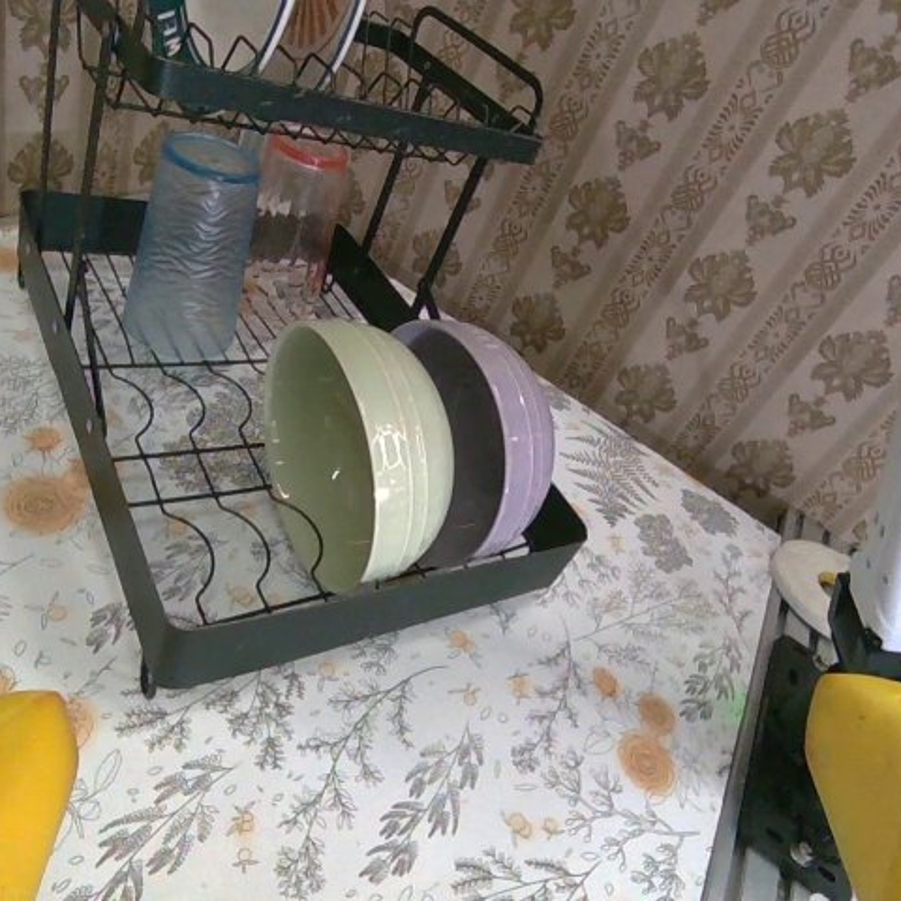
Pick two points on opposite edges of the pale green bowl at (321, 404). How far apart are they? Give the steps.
Actual span ≈ 13.3 cm
Edges: (336, 321), (382, 576)
Apparent span = √((382 − 336)² + (576 − 321)²) = 259 px
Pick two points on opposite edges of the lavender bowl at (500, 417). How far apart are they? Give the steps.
Actual span ≈ 13.4 cm
Edges: (466, 323), (494, 552)
Apparent span = √((494 − 466)² + (552 − 323)²) = 231 px
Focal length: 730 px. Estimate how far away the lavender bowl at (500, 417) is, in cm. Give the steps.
Distance from the camera = focal length × actual span / apparent span = 730 × 13.4 / 231 = 42.3 cm
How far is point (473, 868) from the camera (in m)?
0.367
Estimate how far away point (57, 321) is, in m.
0.460
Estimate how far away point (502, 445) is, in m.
0.395
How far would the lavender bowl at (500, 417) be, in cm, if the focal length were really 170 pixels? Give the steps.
Distance from the camera = focal length × actual span / apparent span = 170 × 13.4 / 231 = 9.9 cm
